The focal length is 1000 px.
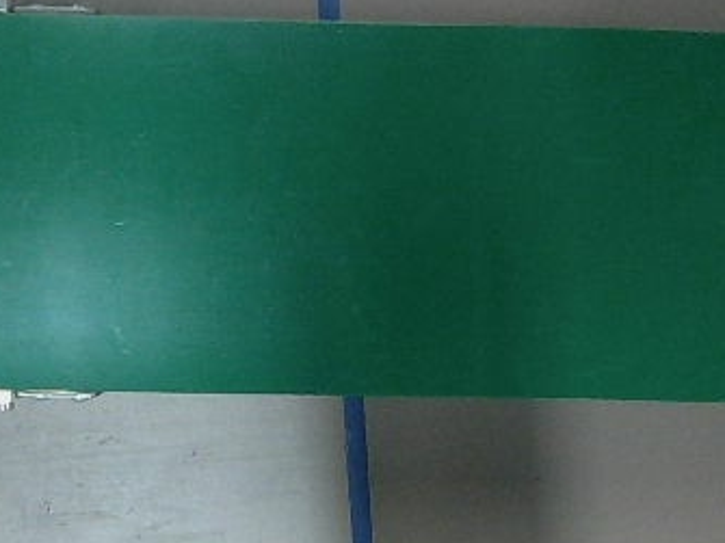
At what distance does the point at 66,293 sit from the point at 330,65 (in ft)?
0.46

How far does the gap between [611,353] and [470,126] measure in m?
0.11

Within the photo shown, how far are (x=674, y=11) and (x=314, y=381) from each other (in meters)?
0.25

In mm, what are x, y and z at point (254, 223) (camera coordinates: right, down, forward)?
(-44, -19, 409)

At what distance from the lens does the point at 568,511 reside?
491 millimetres

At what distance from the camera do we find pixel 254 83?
1.345ft

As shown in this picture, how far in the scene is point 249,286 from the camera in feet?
1.34

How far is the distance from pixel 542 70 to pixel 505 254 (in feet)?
0.25

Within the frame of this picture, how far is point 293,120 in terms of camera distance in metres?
0.41

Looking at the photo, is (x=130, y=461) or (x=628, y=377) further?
(x=130, y=461)

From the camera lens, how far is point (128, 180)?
15.93 inches

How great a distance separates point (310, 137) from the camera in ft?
1.35

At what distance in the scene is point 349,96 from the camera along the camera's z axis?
41.3 cm

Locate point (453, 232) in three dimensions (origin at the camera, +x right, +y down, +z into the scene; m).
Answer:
(0.037, -0.016, 0.416)

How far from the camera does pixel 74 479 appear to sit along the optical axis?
1.555 ft

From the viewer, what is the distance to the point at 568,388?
41.7 centimetres

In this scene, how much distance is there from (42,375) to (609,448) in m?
0.27

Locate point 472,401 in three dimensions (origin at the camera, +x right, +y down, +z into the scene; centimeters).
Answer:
(5.3, 6.3, 48.6)

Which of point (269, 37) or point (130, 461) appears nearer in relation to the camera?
point (269, 37)

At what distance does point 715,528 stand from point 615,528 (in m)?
0.05

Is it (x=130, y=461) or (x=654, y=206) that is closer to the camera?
(x=654, y=206)
